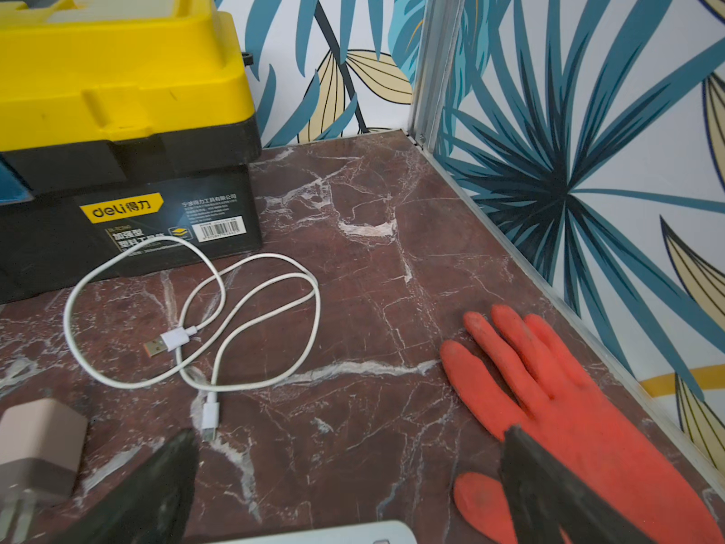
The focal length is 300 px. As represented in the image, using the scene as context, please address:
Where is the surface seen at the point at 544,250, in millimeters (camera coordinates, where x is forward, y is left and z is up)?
(364, -209, 23)

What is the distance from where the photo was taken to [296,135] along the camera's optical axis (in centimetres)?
47.8

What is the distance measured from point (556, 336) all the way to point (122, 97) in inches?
12.91

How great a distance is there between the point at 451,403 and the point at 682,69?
0.892 ft

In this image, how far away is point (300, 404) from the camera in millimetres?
219

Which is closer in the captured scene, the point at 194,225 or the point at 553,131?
the point at 194,225

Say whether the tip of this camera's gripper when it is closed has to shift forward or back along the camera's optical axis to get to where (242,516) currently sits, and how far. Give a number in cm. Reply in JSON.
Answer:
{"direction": "forward", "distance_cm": 8.2}

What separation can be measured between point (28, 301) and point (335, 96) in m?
0.425

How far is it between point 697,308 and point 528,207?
0.557 ft

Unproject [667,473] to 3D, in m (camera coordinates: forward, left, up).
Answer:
(0.198, -0.185, -0.114)

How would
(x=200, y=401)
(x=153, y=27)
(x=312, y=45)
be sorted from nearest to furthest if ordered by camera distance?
(x=153, y=27)
(x=200, y=401)
(x=312, y=45)

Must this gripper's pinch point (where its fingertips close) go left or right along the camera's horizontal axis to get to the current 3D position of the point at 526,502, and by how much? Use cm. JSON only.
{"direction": "right", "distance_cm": 4.9}

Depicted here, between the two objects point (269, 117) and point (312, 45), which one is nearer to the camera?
point (312, 45)

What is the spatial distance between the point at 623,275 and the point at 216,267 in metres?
0.378

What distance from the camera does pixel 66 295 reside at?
260mm

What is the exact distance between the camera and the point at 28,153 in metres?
0.166

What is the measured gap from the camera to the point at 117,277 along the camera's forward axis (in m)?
0.269

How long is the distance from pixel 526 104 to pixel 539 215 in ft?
0.377

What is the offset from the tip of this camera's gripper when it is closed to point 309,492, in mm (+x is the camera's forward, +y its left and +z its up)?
(92, 28, -76)

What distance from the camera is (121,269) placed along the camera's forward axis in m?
0.259

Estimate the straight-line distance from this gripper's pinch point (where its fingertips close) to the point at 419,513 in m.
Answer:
0.128

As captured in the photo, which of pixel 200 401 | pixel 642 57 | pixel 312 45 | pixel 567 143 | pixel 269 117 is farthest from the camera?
pixel 269 117

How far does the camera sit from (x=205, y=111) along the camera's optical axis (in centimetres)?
18.6

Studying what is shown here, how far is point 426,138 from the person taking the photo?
1.725 ft

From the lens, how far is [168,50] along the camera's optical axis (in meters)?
0.169

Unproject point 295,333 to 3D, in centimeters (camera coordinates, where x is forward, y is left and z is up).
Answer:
(25.3, 5.7, -4.8)

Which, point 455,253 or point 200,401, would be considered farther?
point 455,253
